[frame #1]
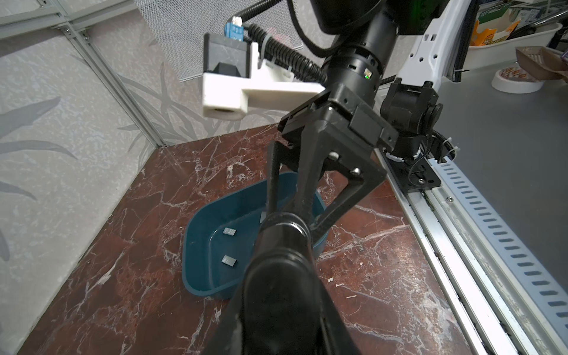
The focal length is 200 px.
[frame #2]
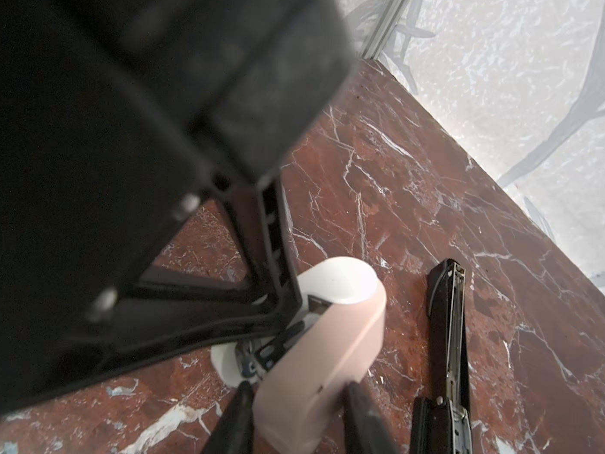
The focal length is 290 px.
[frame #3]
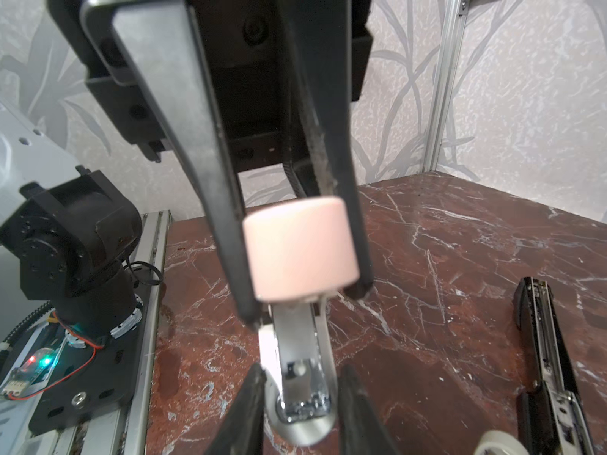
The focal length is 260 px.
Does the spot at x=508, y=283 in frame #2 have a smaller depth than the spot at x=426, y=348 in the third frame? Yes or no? no
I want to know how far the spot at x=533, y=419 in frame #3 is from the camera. 187 mm
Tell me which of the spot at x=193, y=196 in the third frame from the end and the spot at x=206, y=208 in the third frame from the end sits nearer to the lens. the spot at x=206, y=208 in the third frame from the end
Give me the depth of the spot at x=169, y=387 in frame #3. 227 mm
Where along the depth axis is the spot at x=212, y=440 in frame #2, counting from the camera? 68 mm
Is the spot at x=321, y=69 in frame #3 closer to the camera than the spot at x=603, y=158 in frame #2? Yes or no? yes
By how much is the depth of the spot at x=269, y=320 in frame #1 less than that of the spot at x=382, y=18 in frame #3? 520 mm
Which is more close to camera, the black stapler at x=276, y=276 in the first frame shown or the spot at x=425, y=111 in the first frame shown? the black stapler at x=276, y=276 in the first frame shown
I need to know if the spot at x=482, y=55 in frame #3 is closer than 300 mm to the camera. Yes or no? no
